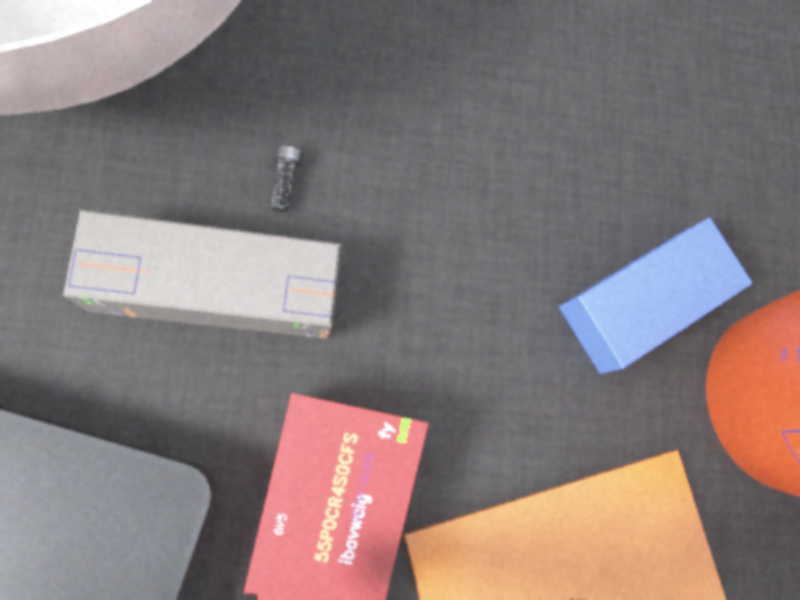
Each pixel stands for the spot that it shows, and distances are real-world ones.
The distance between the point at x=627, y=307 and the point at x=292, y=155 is 126mm.
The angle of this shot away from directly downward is 15 degrees.
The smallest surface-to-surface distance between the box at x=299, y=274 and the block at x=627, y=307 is 83mm.
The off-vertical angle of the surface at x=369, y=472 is 75 degrees.
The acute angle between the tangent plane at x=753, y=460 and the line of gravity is 8 degrees.
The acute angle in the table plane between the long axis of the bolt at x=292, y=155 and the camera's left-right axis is 83 degrees.
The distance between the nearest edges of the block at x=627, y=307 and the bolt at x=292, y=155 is 103mm.
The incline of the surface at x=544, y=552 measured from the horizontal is 0 degrees.
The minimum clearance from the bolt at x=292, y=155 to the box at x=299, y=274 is 16mm.
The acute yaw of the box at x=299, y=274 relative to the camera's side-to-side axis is 5 degrees.
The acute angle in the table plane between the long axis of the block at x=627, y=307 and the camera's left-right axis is 31 degrees.
